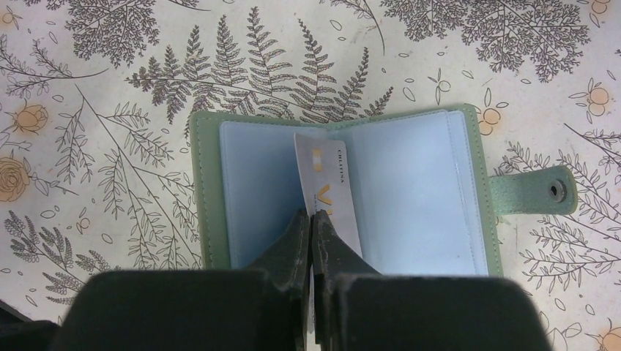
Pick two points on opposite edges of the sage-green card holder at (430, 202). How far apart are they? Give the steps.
Real size ≈ 15.7 cm
Opposite edges: (195, 190), (575, 190)
Size in the image = 575 − 195 = 380 px
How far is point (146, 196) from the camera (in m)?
0.184
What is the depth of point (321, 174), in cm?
14.9
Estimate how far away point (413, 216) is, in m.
0.167
